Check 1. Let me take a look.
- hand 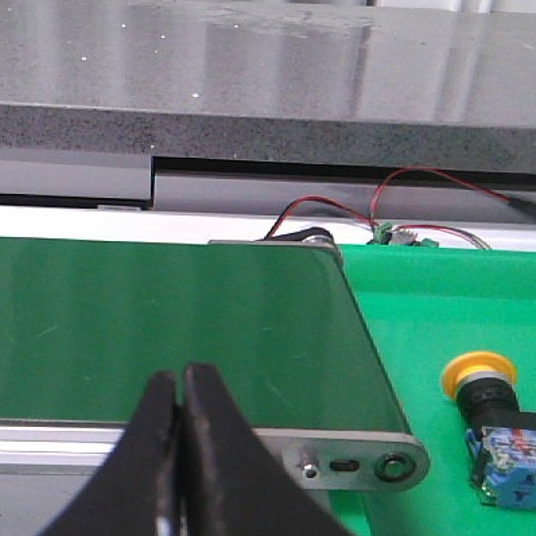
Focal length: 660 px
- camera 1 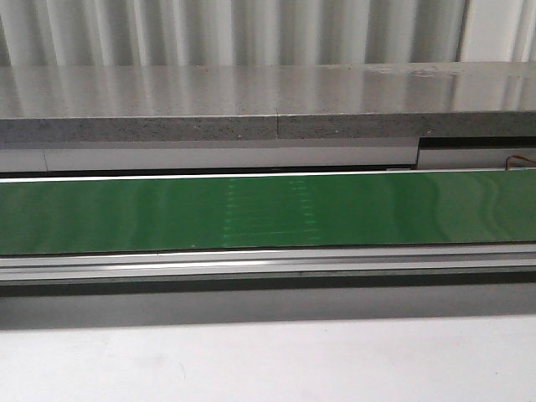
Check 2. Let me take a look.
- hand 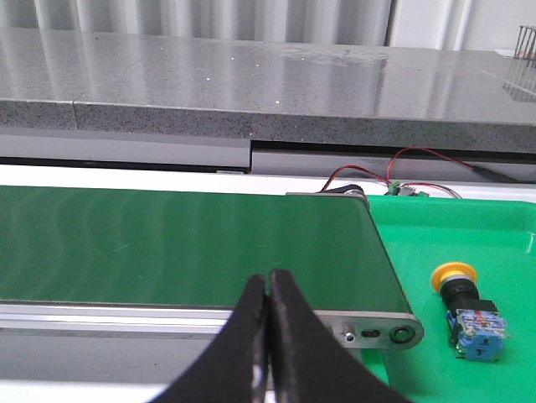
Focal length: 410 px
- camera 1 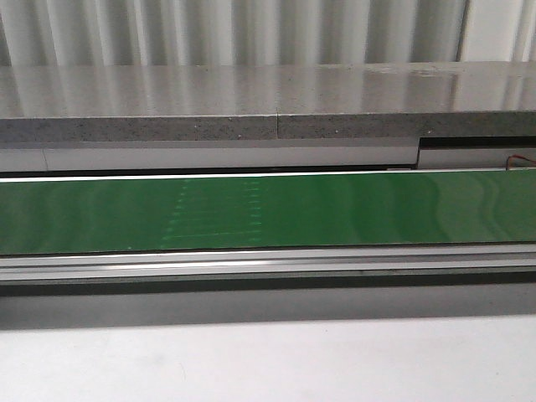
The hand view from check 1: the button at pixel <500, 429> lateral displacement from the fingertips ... Right: 14.9 centimetres
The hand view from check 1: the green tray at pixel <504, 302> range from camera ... 46.6 centimetres
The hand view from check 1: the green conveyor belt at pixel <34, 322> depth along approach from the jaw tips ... 18.2 centimetres
